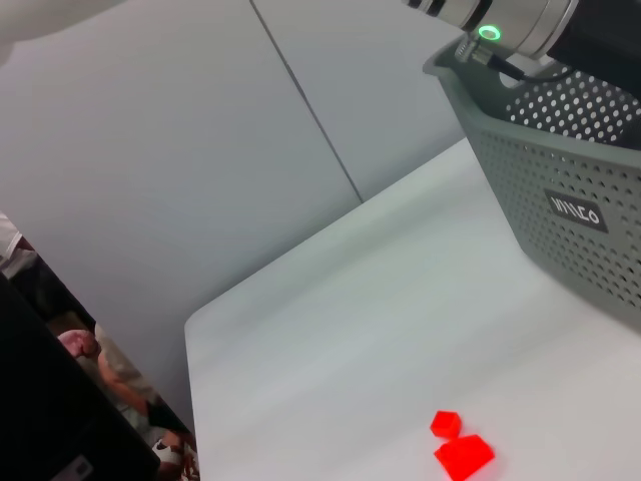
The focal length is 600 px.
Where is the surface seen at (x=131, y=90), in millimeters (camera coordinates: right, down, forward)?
(-234, -182, 733)

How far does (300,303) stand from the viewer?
2.268ft

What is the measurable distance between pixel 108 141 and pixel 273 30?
0.804 ft

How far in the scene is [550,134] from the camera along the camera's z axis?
0.358 meters

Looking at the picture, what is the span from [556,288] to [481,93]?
0.176 meters

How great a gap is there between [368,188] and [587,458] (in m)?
0.565

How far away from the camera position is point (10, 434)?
64.7 centimetres

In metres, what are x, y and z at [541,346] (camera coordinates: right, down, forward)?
(0.157, 0.076, 0.448)

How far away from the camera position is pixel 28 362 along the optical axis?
644mm

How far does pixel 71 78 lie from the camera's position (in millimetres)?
709

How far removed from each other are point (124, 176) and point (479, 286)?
1.513 feet

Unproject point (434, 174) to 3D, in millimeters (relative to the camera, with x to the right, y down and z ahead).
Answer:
(141, -89, 797)

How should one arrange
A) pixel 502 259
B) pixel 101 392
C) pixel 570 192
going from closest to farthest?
pixel 570 192, pixel 502 259, pixel 101 392

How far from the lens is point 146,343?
842mm

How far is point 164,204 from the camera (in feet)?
2.588

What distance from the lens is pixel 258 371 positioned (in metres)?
0.618

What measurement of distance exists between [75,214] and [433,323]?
474 mm

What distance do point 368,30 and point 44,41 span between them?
38.9 centimetres

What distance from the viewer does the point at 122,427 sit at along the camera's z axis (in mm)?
740

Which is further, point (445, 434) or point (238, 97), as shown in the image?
point (238, 97)

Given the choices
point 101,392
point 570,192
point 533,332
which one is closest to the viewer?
point 570,192

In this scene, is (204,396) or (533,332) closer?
(533,332)

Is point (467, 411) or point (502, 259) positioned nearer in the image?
point (467, 411)
